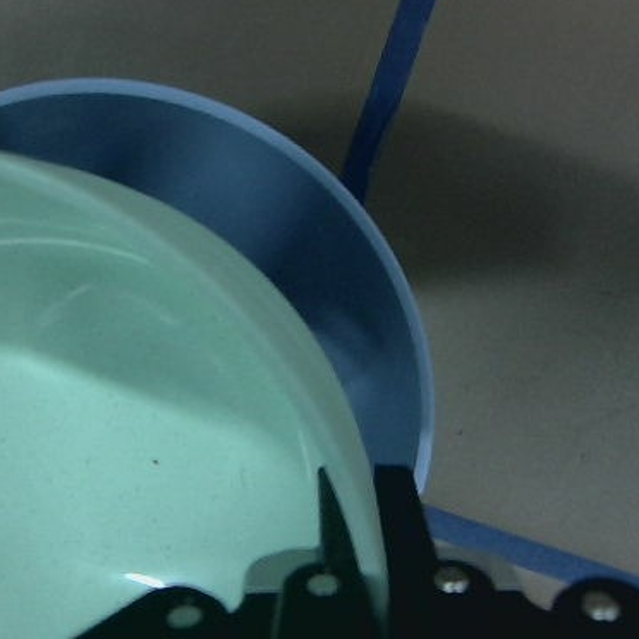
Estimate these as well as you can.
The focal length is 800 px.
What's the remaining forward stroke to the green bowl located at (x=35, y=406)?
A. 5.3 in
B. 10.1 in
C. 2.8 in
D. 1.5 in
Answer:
D. 1.5 in
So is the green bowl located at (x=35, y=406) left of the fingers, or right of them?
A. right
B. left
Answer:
B. left
